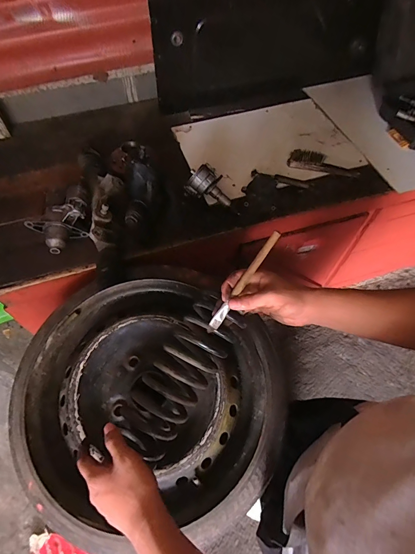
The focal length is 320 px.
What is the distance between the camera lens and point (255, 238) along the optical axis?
0.919 metres

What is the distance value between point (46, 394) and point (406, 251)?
1.430m

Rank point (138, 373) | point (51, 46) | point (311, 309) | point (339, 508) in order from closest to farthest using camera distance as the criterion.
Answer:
point (339, 508), point (311, 309), point (138, 373), point (51, 46)

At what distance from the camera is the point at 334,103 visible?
1099 mm

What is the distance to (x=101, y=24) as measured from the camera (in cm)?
87.4

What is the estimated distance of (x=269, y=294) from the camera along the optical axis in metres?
0.428

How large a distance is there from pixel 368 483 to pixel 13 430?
0.652 metres

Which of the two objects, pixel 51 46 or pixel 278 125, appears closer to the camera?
pixel 51 46

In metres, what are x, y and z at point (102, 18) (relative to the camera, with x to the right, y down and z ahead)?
(-0.284, -0.700, 0.870)

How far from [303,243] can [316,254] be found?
0.131m

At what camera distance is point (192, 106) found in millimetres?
1089

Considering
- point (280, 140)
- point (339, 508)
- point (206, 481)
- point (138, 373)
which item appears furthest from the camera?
point (280, 140)

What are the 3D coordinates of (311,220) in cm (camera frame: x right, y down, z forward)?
(30.0, -16.2, 92.4)

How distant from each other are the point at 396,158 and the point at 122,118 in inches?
33.93

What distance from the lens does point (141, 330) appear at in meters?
0.563

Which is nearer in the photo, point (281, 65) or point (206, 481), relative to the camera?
point (206, 481)

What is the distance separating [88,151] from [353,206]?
77.3 cm

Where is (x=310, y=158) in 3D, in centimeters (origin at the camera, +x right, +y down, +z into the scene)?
(30.0, -34.7, 93.7)

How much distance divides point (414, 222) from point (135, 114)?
3.445ft

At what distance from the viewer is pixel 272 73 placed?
113.0 centimetres

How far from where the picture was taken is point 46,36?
83.0cm

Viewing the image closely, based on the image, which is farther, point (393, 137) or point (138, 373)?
point (393, 137)

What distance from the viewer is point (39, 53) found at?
2.809 ft
